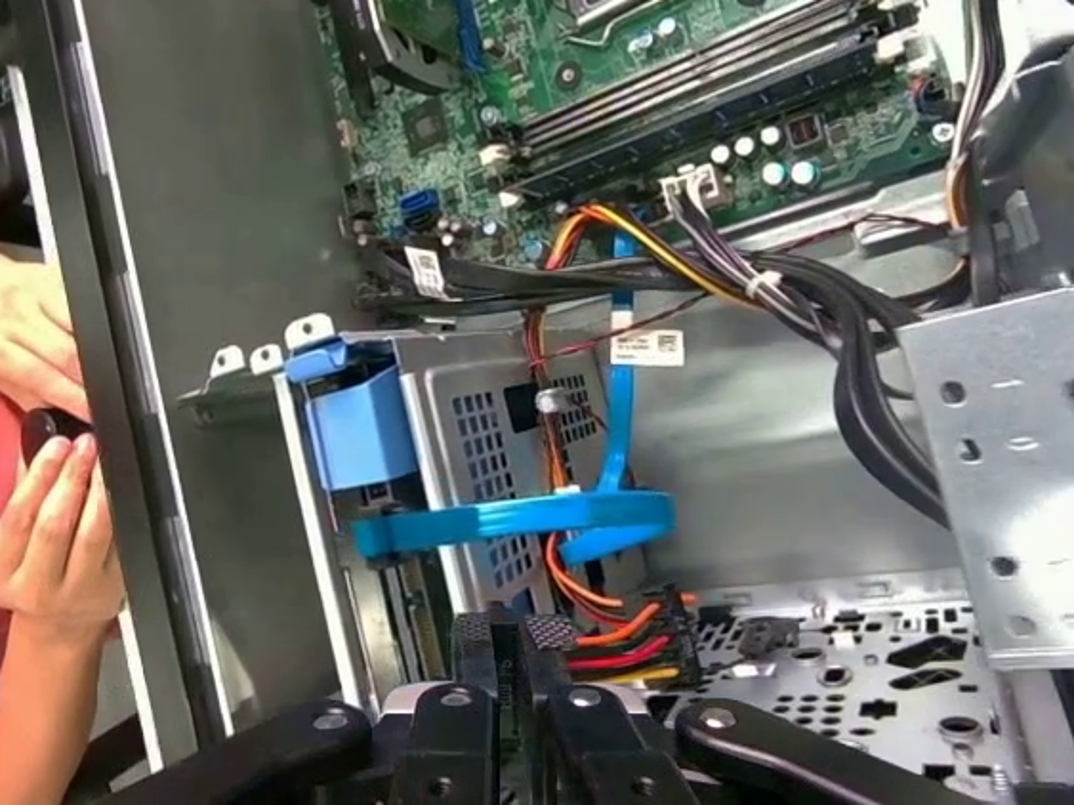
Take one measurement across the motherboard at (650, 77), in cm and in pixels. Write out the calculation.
Physical size ≈ 26.6 cm
Endpoints: (330, 77), (945, 77)
Size in the image = 945 - 330 = 615 px
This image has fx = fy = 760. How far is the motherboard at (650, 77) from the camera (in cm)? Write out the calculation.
Depth = focal length * physical size / size in the image = 760 * 26.6 / 615 = 32.9 cm
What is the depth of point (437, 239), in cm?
34.5
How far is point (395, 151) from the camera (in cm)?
36.2
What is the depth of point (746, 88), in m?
0.249
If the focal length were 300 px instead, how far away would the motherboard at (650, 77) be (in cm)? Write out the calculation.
Depth = focal length * physical size / size in the image = 300 * 26.6 / 615 = 13.0 cm
